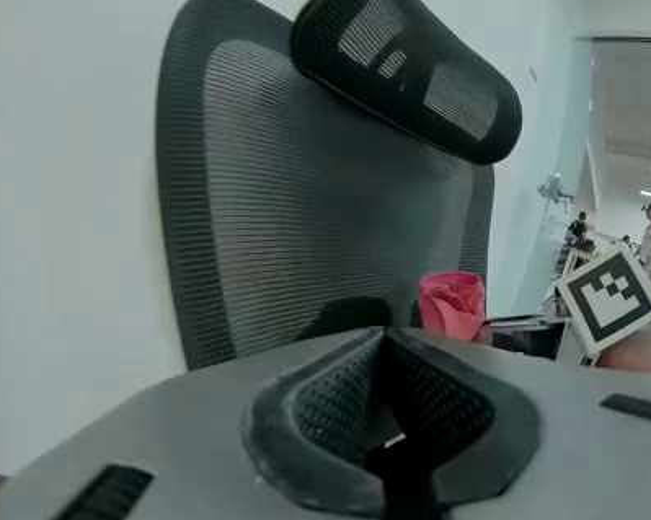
> Looking at this photo, is the point at (565, 346) or the point at (384, 198) farther from where the picture was taken?
the point at (384, 198)
> Distance from camera to the point at (208, 167): does it exceed 3.4 inches? Yes or no?
yes
> Is the point at (446, 398) more in the foreground than the point at (162, 284)? Yes or no?
yes
> From where the camera stands, is the point at (250, 123) or the point at (361, 400) closer?
The point at (361, 400) is in front.
